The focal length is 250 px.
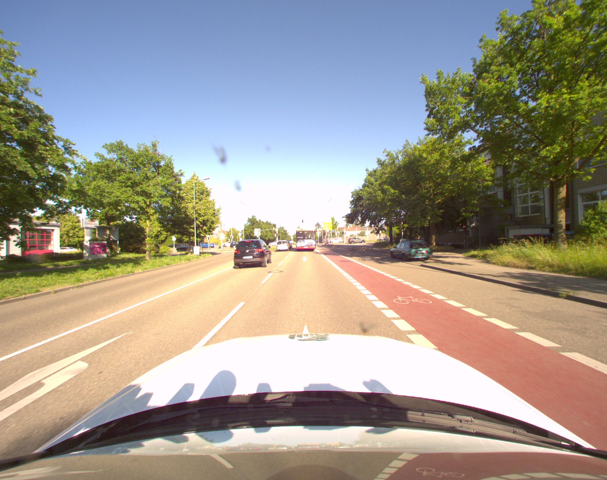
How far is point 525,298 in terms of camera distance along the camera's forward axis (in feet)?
20.6

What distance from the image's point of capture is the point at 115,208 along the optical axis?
1829cm

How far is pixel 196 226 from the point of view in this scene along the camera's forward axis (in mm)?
28281

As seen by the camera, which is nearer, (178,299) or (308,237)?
(178,299)

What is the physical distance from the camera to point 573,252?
9.97 m

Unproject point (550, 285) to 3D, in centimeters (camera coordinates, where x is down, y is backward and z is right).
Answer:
(132, -737, 735)

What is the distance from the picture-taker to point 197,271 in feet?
48.3

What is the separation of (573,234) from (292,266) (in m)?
14.8

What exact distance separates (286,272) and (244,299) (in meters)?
5.17

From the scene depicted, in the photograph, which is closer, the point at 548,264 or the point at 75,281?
the point at 548,264

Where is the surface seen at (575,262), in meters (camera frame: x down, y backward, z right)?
(0.86, -9.43, 10.37)

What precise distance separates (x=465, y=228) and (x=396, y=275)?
21.6 meters

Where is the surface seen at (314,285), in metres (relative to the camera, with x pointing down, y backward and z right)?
(1.52, -8.46, 0.36)

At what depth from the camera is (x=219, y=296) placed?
283 inches

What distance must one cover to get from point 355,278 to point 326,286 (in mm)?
2170

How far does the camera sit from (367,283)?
874 cm

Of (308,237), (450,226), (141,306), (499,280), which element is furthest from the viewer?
(308,237)

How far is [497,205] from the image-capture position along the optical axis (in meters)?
26.0

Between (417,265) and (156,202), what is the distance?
18856 millimetres

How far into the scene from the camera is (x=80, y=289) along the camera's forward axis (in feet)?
32.8

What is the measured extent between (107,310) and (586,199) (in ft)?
93.8

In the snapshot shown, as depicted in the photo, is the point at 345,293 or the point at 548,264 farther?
the point at 548,264

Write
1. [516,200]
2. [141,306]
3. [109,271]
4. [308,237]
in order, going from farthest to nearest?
[308,237]
[516,200]
[109,271]
[141,306]
